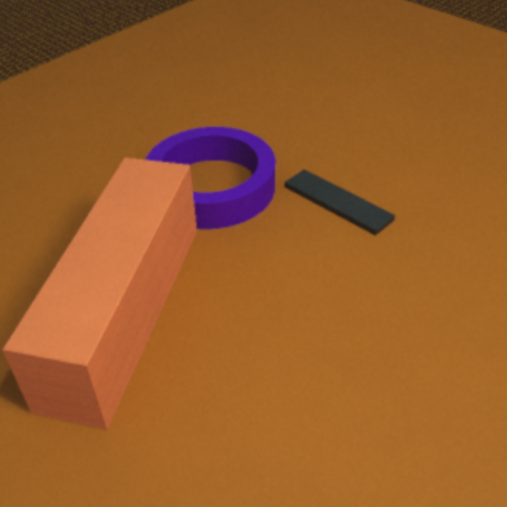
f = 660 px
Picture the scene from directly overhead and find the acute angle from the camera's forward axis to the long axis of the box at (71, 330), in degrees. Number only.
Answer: 14
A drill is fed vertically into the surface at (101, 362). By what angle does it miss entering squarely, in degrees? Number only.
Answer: 90
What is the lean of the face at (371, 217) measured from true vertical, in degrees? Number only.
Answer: 89
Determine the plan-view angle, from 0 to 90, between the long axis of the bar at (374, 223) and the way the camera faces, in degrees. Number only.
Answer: 46
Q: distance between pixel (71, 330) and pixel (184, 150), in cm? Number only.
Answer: 24
